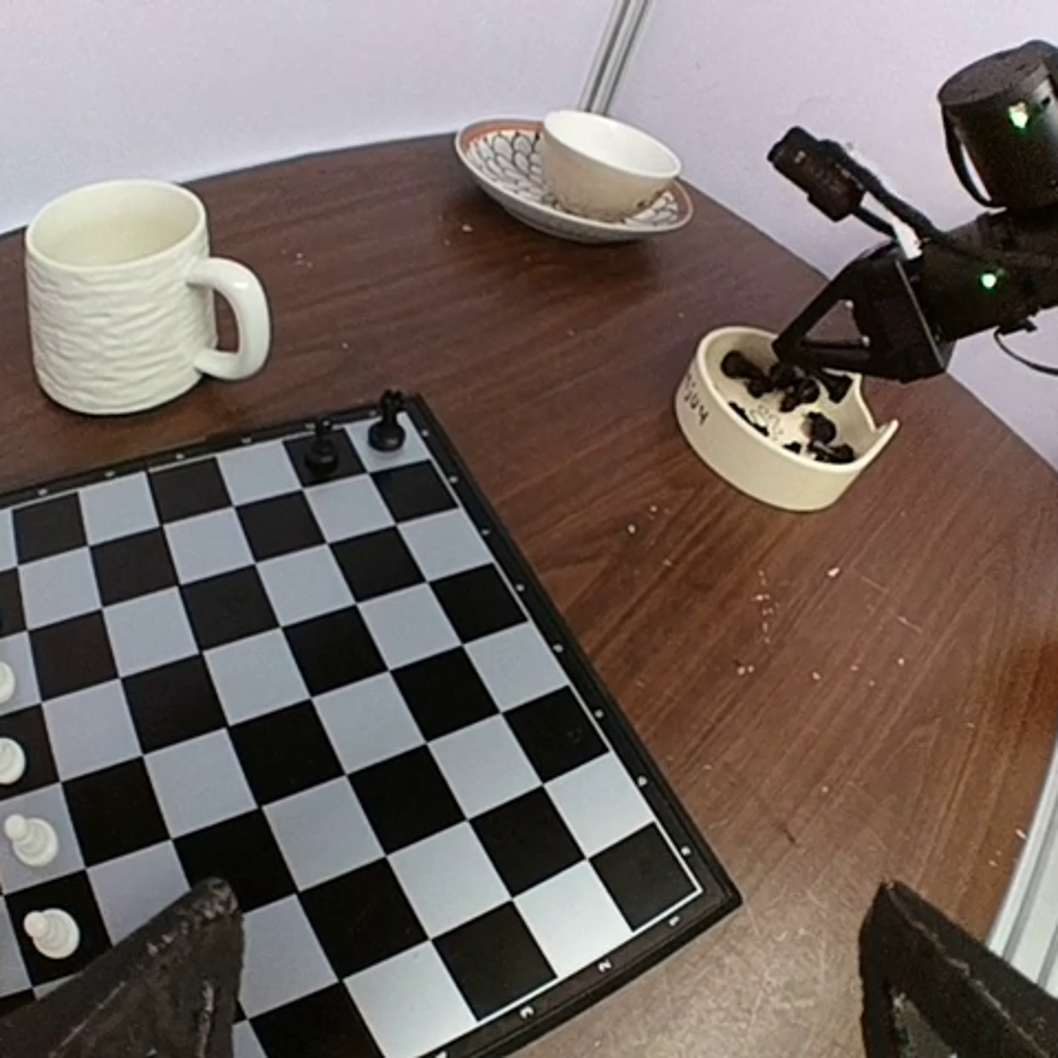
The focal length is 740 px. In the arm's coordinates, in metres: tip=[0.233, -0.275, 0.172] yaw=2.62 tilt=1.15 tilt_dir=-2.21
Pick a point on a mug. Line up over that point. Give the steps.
Mug: pixel (122, 274)
Going straight down, the gripper lands at: (427, 1013)
Gap right in the picture ≈ -0.173 m
Gap up in the picture ≈ 0.242 m
Picture right, in the arm's axes = (cos(yaw), sin(yaw)) = (cos(2.62), sin(2.62)) = (-0.867, 0.498)
Picture up, in the arm's axes = (-sin(yaw), cos(yaw)) = (-0.498, -0.867)
Move = gap right * picture right + gap up * picture up = -0.173 * (-0.867, 0.498) + 0.242 * (-0.498, -0.867) = (0.029, -0.296) m
Goal = tip + move = (0.233, -0.275) + (0.029, -0.296) = (0.262, -0.571) m
Length of the move = sqrt(0.029^2 + (-0.296)^2) = 0.297 m
Lined up before the move (within 0.02 m)? 0.297 >= 0.02, so no
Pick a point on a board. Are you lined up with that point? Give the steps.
Board: pixel (303, 688)
Going straight down, the gripper lands at: (427, 1013)
Gap right in the picture ≈ -0.055 m
Gap up in the picture ≈ 0.108 m
Picture right, in the arm's axes = (cos(yaw), sin(yaw)) = (cos(2.62), sin(2.62)) = (-0.867, 0.498)
Picture up, in the arm's axes = (-sin(yaw), cos(yaw)) = (-0.498, -0.867)
Move = gap right * picture right + gap up * picture up = -0.055 * (-0.867, 0.498) + 0.108 * (-0.498, -0.867) = (-0.006, -0.121) m
Goal = tip + move = (0.233, -0.275) + (-0.006, -0.121) = (0.227, -0.396) m
Length of the move = sqrt((-0.006)^2 + (-0.121)^2) = 0.121 m
Lined up (within 0.02 m)? 0.121 >= 0.02, so no
